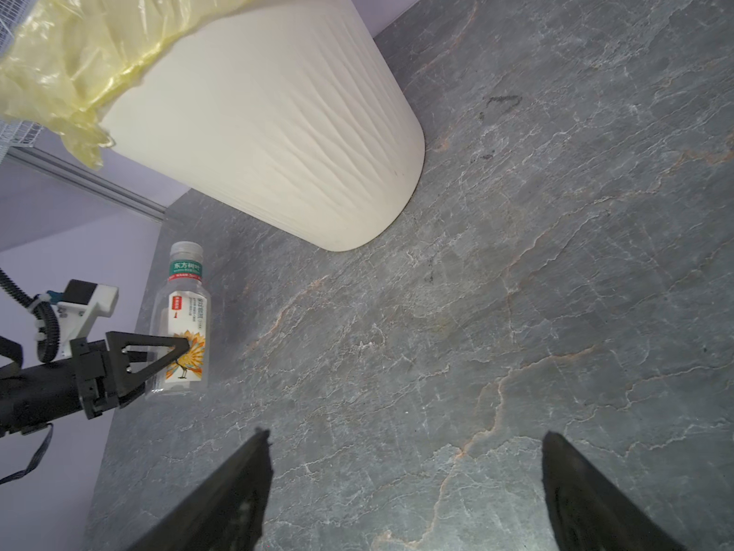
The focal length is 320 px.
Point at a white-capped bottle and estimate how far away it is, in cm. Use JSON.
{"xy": [180, 317], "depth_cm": 41.9}
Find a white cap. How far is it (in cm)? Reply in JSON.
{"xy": [183, 247], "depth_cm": 45.1}
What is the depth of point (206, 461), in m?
0.44
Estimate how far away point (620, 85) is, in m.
0.30
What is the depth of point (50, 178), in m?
0.73
